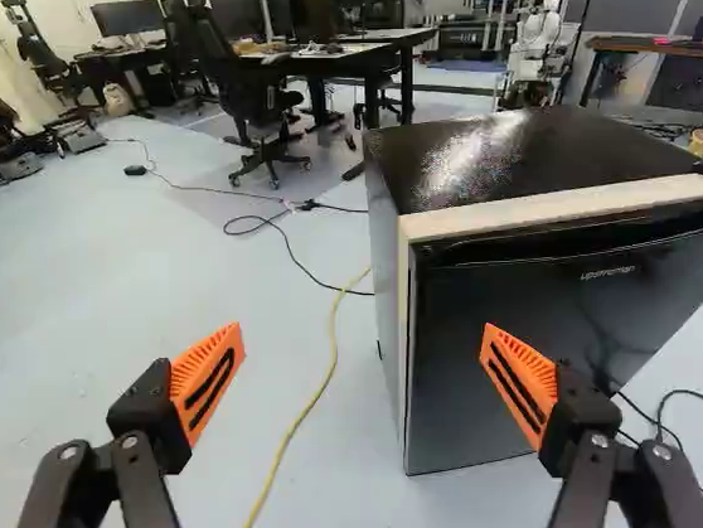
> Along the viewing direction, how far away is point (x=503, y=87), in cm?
It's 263.3 centimetres away.
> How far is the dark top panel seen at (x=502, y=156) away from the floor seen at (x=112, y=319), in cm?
roughly 169.1 centimetres
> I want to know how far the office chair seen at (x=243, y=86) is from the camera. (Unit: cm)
Roughly 183.1 centimetres.
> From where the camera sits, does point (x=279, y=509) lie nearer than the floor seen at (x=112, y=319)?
Yes.
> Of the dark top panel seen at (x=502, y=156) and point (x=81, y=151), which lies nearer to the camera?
The dark top panel seen at (x=502, y=156) is in front.
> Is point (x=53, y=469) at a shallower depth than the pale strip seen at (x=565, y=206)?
Yes.
